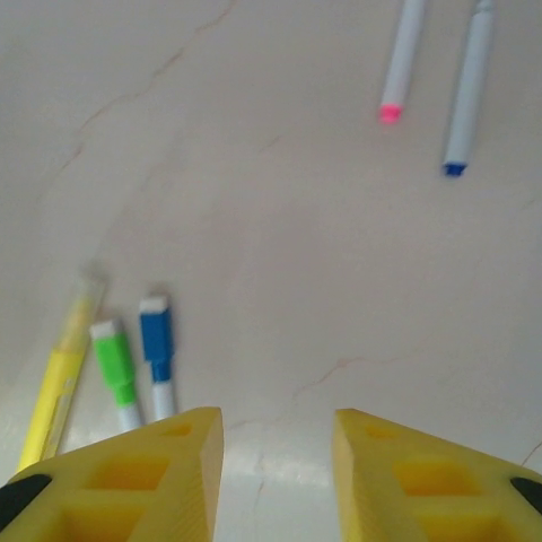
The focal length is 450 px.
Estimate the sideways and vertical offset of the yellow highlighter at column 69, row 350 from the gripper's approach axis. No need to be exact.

The in-plane displacement from the gripper axis to the yellow highlighter at column 69, row 350 amounts to 10 centimeters left and 6 centimeters down.

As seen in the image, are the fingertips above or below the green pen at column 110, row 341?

In the image, the fingertips are below the green pen at column 110, row 341.

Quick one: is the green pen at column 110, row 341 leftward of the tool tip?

Yes.

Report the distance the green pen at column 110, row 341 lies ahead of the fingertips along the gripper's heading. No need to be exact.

Depth-wise, along the approach, the green pen at column 110, row 341 lies in front of the fingers by 10 centimeters.

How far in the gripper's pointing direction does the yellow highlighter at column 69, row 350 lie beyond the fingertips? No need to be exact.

Only counting the approach direction, the yellow highlighter at column 69, row 350 is forward of the fingertip plane by 10 centimeters.

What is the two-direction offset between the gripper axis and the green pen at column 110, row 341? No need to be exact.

To center the green pen at column 110, row 341 on the tool axis, the gripper moves 8 centimeters left and 5 centimeters down.

